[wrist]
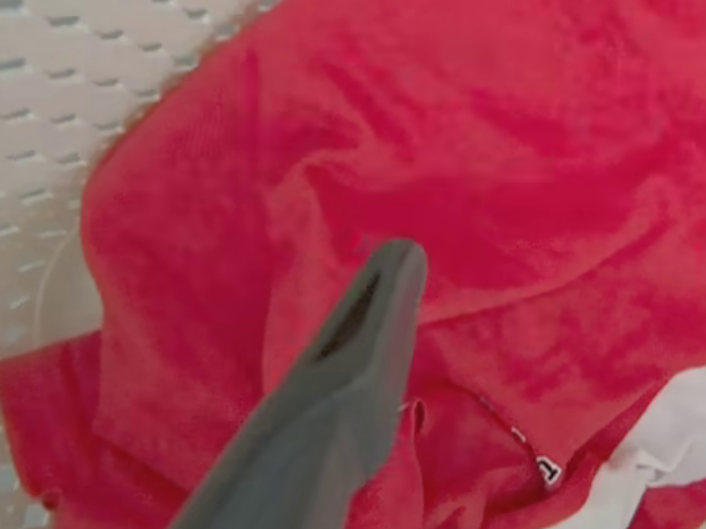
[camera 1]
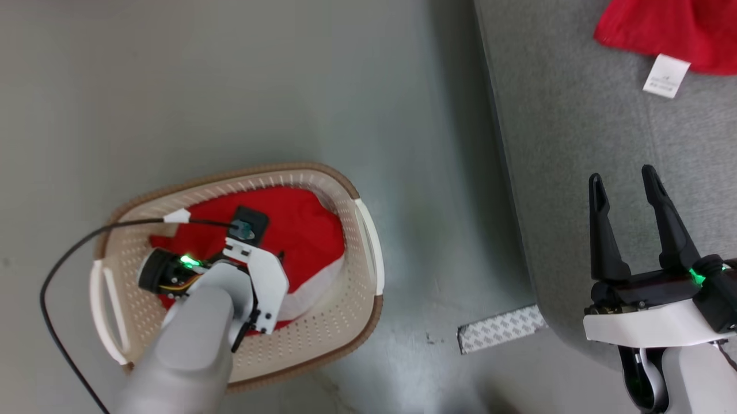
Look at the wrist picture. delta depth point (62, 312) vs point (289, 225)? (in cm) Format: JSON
{"value_cm": 5.3}
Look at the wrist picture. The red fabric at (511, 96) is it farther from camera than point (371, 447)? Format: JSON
{"value": true}
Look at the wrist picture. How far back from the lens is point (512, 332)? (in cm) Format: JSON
{"value_cm": 19.0}
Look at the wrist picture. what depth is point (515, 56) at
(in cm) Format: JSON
{"value_cm": 17.5}
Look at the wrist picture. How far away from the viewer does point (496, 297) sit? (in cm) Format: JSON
{"value_cm": 18.4}
